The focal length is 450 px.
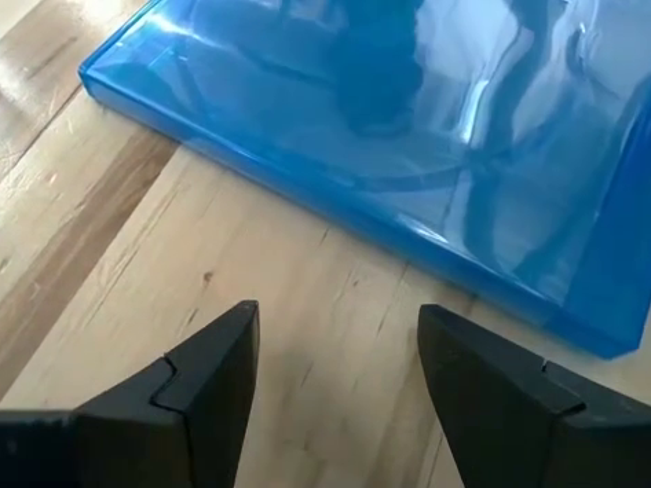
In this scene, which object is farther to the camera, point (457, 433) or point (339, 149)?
point (339, 149)

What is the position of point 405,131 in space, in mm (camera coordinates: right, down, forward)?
(22, -31, 124)

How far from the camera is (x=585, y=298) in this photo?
0.106 m

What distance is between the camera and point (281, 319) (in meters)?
0.112

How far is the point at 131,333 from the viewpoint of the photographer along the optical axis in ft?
0.364

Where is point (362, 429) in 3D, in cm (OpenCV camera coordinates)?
(0.8, 4.3, 10.2)

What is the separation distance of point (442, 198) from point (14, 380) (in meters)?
0.116

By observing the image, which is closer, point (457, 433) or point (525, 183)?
point (457, 433)

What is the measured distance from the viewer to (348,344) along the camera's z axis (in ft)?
0.358

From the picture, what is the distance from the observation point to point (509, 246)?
11.1 centimetres

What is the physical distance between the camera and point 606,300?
0.106 m

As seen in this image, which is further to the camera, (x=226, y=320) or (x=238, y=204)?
(x=238, y=204)

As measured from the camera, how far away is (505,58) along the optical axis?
5.42 inches

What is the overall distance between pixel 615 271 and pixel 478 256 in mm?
33

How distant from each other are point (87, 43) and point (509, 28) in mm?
144

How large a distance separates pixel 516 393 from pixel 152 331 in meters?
0.085

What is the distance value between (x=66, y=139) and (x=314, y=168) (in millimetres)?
82

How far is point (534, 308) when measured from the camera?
0.358 feet

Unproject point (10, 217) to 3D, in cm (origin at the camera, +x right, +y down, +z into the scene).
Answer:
(-9.1, -0.8, 12.4)

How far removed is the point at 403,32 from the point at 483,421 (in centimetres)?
11.6

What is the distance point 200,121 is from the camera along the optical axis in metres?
0.123
